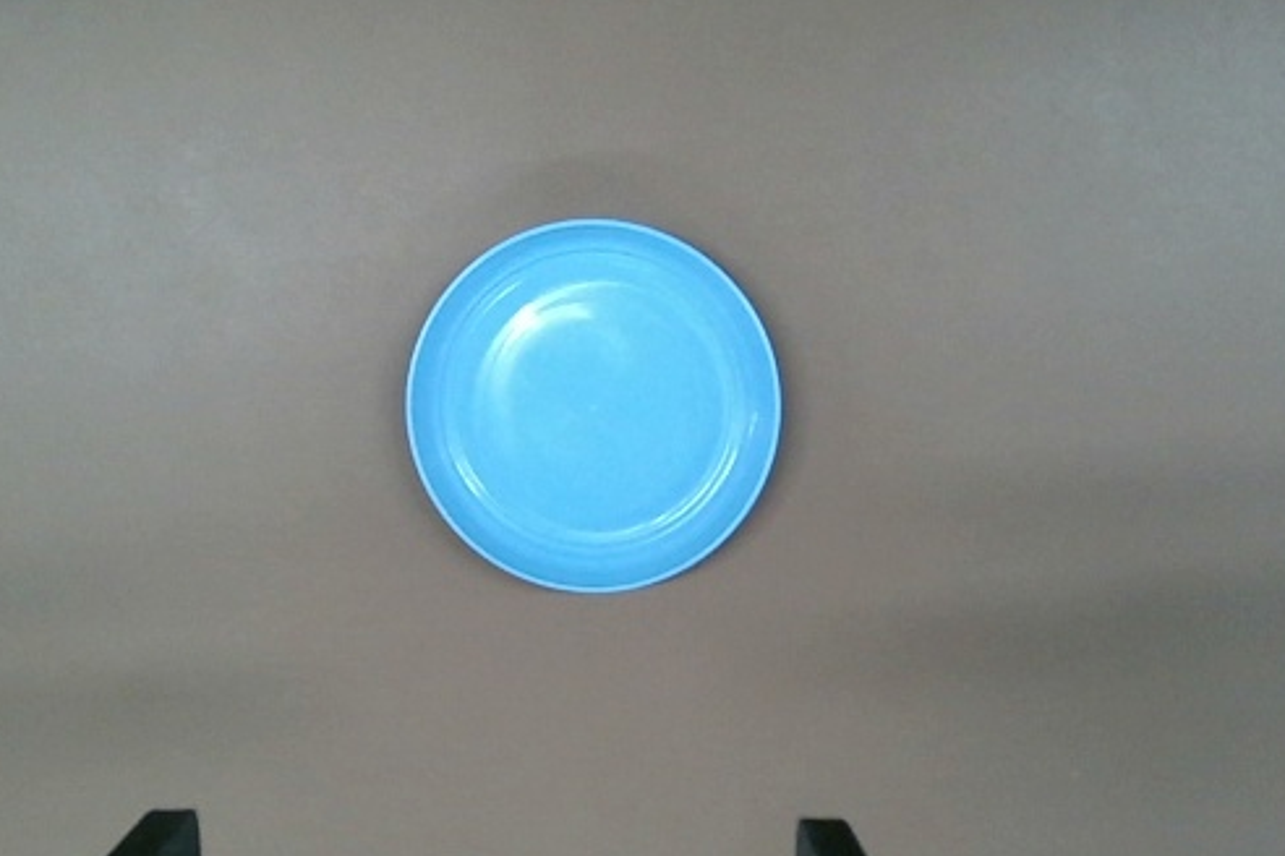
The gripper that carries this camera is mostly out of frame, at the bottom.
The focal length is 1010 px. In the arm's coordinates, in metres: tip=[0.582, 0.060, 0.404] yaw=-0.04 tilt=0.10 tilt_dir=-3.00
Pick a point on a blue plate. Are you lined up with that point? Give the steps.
Blue plate: pixel (594, 400)
Spot straight below the gripper: (617, 480)
Gap right in the image ~ -0.014 m
Gap up in the image ~ 0.043 m
Image right, in the arm's axes = (cos(yaw), sin(yaw)) = (cos(-0.04), sin(-0.04)) = (0.999, -0.040)
Image up, in the arm's axes = (-sin(yaw), cos(yaw)) = (0.040, 0.999)
Move = gap right * image right + gap up * image up = -0.014 * (0.999, -0.040) + 0.043 * (0.040, 0.999) = (-0.012, 0.044) m
Goal = tip + move = (0.582, 0.060) + (-0.012, 0.044) = (0.570, 0.104) m
Length of the move = sqrt((-0.012)**2 + 0.044**2) = 0.046 m
Lined up (within 0.02 m)? 0.046 >= 0.02, so no
